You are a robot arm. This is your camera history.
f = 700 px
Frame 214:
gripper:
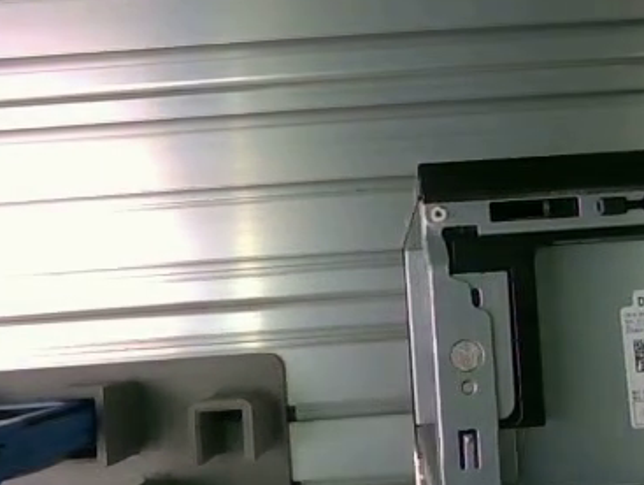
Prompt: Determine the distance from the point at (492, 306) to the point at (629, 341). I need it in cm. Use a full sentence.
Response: The distance from the point at (492, 306) to the point at (629, 341) is 4.8 cm.

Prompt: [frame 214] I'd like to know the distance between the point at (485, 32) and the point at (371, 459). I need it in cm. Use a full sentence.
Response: The estimated distance from the point at (371, 459) to the point at (485, 32) is 24.0 cm.

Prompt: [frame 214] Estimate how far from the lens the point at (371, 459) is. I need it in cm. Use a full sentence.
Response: The range from the camera to the point at (371, 459) is 36.2 cm.

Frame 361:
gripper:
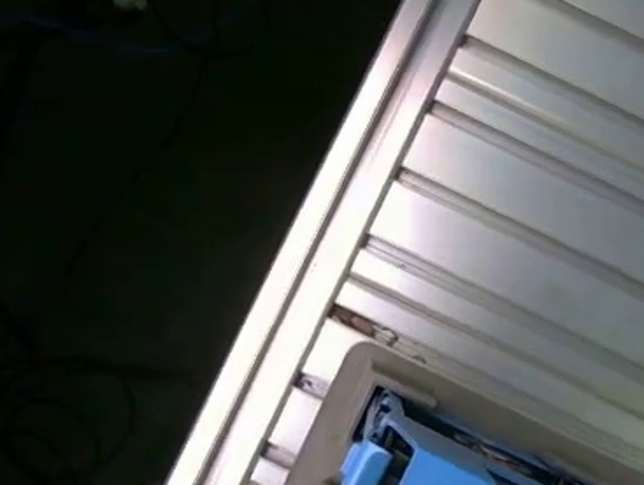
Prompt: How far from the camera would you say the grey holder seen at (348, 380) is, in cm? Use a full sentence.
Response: Along the camera's viewing axis, the grey holder seen at (348, 380) is 34.8 cm out.

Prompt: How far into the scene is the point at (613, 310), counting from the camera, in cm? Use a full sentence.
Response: Seen from the camera, the point at (613, 310) lies at a depth of 34.8 cm.

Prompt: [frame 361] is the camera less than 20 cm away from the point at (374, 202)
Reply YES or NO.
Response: NO

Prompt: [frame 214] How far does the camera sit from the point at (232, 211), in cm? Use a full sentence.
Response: Along the camera's viewing axis, the point at (232, 211) is 38.3 cm out.

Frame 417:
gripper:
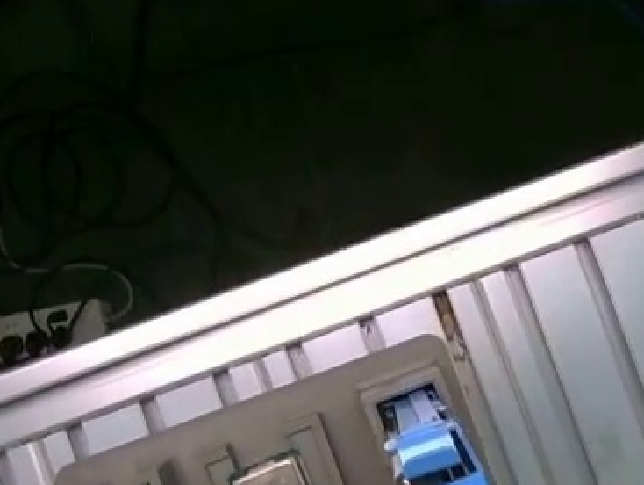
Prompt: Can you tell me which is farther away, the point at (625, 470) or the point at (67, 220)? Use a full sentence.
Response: Of the pair the point at (625, 470) and the point at (67, 220), the one farther out is the point at (67, 220).

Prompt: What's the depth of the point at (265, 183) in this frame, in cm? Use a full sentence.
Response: Seen from the camera, the point at (265, 183) lies at a depth of 120.6 cm.

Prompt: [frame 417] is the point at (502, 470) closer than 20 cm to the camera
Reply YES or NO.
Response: NO

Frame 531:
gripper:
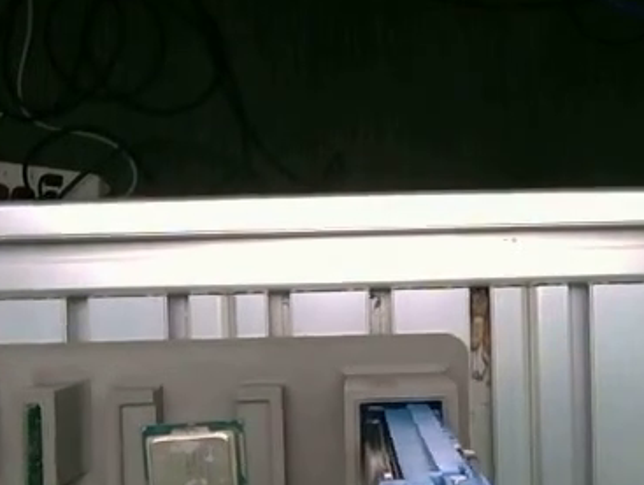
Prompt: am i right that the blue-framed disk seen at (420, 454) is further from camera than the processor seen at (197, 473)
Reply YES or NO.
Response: NO

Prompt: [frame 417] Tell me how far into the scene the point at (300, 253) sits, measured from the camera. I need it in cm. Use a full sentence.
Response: Judging by eye, the point at (300, 253) is 118.9 cm from the camera.

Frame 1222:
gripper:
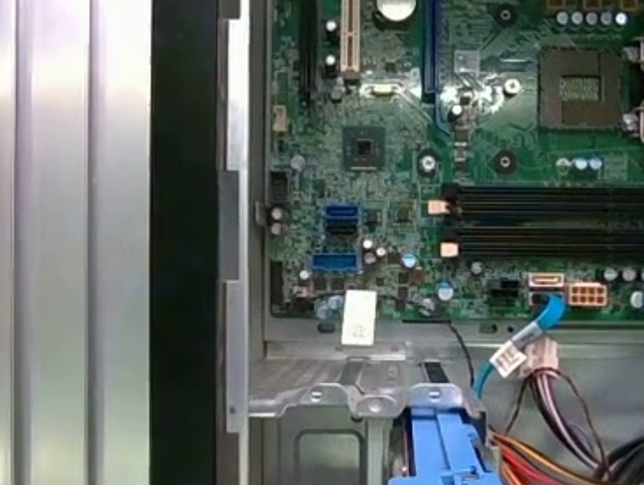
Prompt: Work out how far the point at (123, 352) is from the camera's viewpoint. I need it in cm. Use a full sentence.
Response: From the viewpoint of this photo, the point at (123, 352) is 38.4 cm away.

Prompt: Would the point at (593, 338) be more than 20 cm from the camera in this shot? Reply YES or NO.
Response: YES

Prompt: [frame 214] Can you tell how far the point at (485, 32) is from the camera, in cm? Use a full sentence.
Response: The distance from the camera to the point at (485, 32) is 38.0 cm.

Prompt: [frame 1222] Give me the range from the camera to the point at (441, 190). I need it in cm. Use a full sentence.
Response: Relative to the camera, the point at (441, 190) sits at a depth of 35.4 cm.

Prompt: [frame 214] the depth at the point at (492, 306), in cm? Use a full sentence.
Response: In camera coordinates, the point at (492, 306) has a depth of 19.7 cm.

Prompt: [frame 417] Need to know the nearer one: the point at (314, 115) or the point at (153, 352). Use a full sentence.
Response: The point at (314, 115) and the point at (153, 352) differ in depth, and the closer of them is the point at (153, 352).

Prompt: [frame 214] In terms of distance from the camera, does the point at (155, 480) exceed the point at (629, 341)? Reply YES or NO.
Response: YES

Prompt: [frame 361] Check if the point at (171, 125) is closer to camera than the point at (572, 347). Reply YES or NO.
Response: NO

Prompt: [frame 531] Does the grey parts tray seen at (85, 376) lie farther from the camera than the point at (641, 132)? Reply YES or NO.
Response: NO

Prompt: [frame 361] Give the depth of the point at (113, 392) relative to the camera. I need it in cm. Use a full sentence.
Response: From where the picture was taken, the point at (113, 392) is about 120.4 cm away.

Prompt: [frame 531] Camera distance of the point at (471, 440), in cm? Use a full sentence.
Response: The point at (471, 440) is at a depth of 26.9 cm.

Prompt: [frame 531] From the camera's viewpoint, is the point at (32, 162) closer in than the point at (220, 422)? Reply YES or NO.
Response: NO

